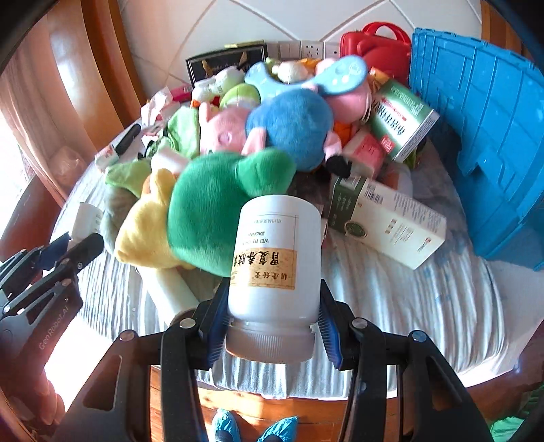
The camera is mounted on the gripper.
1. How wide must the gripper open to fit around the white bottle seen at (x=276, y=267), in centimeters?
4.2
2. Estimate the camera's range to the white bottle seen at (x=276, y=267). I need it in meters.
0.090
